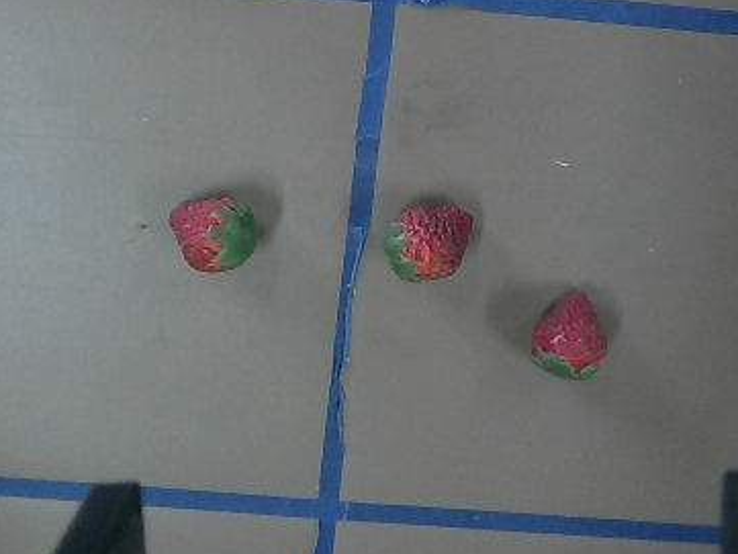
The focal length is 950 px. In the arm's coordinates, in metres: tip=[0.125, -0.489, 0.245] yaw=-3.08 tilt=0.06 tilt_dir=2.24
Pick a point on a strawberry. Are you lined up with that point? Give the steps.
Strawberry: pixel (217, 225)
Going straight down, the gripper lands at: (368, 202)
Error right in the picture ≈ -0.061 m
Error up in the picture ≈ -0.002 m
Picture right, in the arm's axes = (cos(yaw), sin(yaw)) = (cos(-3.08), sin(-3.08)) = (-0.998, -0.062)
Picture up, in the arm's axes = (-sin(yaw), cos(yaw)) = (0.062, -0.998)
Move = error right × picture right + error up × picture up = -0.061 × (-0.998, -0.062) + (-0.002) × (0.062, -0.998) = (0.061, 0.006) m
Target = tip + move = (0.125, -0.489) + (0.061, 0.006) = (0.186, -0.483) m
Length of the move = √(0.061² + 0.006²) = 0.061 m
Lined up (within 0.02 m)? 0.061 ≥ 0.02, so no
